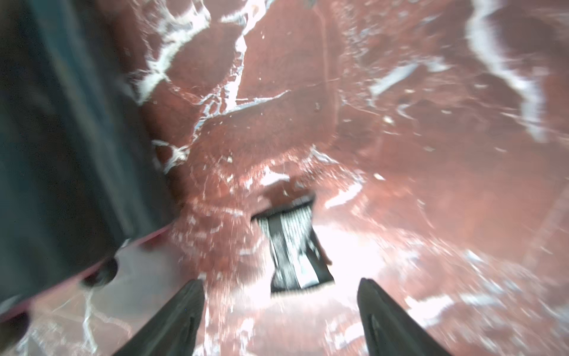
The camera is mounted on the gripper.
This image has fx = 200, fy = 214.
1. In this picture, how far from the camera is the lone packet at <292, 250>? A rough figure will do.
15 centimetres
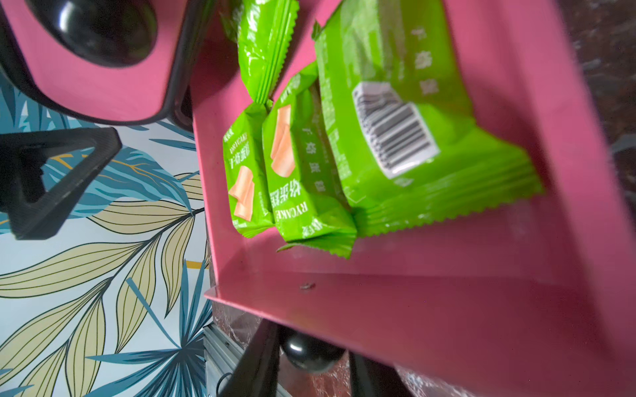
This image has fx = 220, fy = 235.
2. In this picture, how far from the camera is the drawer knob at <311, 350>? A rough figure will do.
8 centimetres
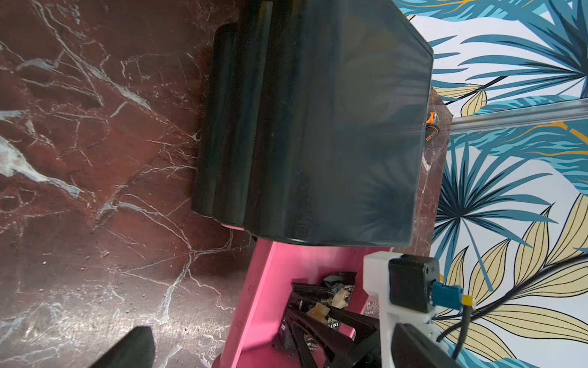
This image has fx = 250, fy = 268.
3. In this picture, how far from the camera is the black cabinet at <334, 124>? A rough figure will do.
18 centimetres
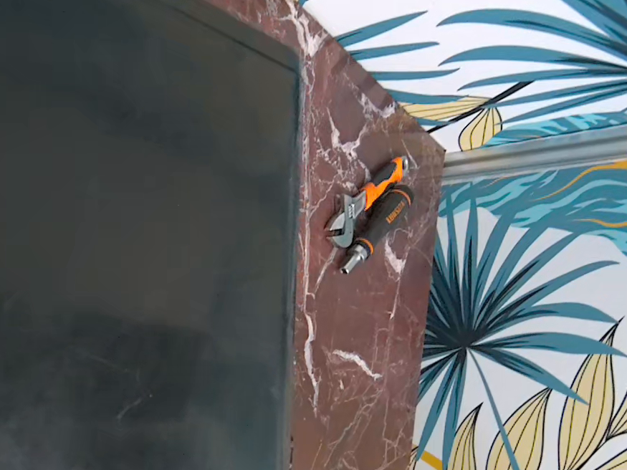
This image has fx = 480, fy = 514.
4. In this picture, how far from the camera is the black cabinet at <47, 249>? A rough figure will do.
12 centimetres
